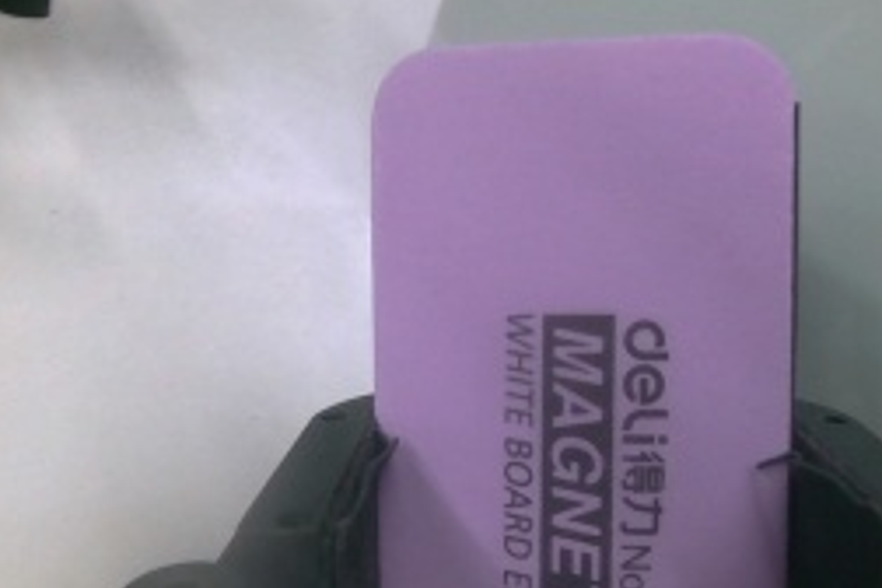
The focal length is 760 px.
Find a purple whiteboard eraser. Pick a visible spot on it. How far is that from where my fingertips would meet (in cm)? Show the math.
Where the fingertips would meet: at (566, 449), depth ≈ 11.2 cm
Purple whiteboard eraser: at (586, 159), depth ≈ 8.3 cm
Ahead = object depth - fingertip depth = 8.3 - 11.2 = -2.9 cm
Right of the fingertips ≈ 0.0 cm
Down from the fingertips ≈ -3.3 cm
Straight-line distance = √(ahead² + right² + down²) = √((-2.9)² + 0.0² + (-3.3)²) = 4.4 cm
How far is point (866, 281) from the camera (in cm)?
12.3
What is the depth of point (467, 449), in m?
0.086
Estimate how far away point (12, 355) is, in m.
0.223
